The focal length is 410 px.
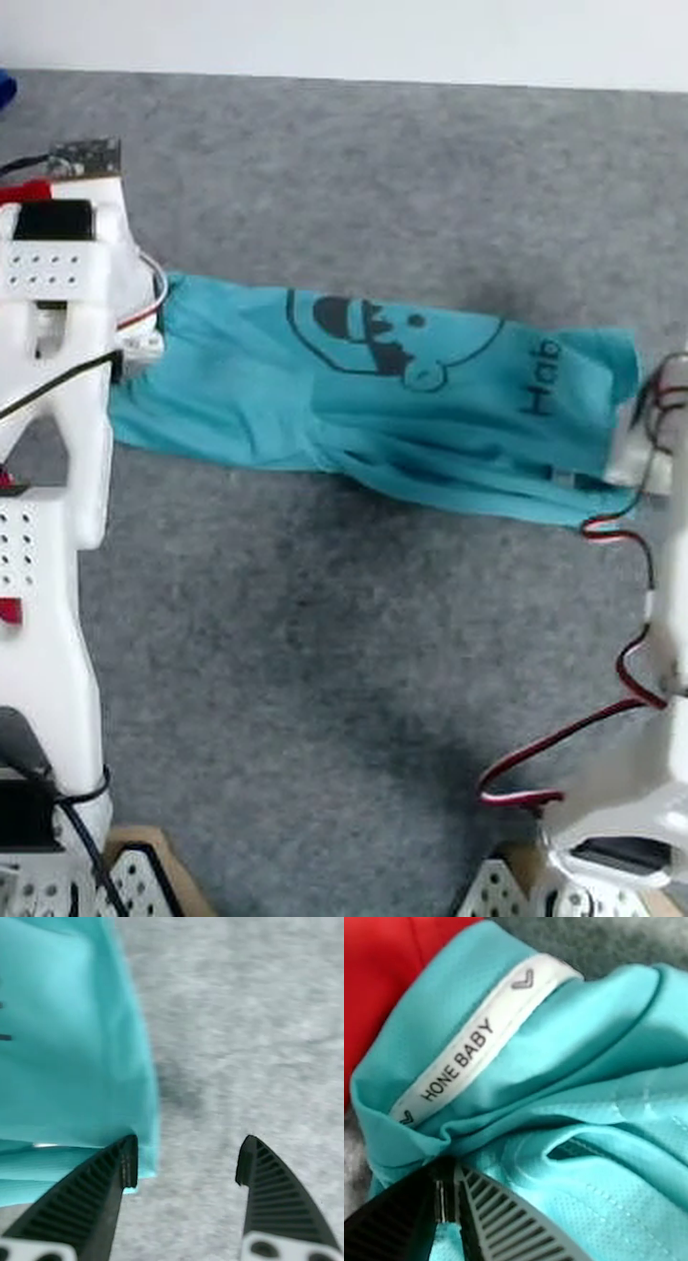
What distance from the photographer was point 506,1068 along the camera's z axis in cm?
15.4

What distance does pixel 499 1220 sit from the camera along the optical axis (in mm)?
99

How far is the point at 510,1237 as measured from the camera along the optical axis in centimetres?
9.4

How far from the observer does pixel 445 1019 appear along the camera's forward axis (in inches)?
5.98

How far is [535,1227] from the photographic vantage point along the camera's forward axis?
9.7 centimetres

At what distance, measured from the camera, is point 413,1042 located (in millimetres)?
154

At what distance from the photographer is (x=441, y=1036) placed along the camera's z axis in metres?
0.15

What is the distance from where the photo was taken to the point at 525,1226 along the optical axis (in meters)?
0.10

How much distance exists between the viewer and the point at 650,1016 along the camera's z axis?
0.15 m
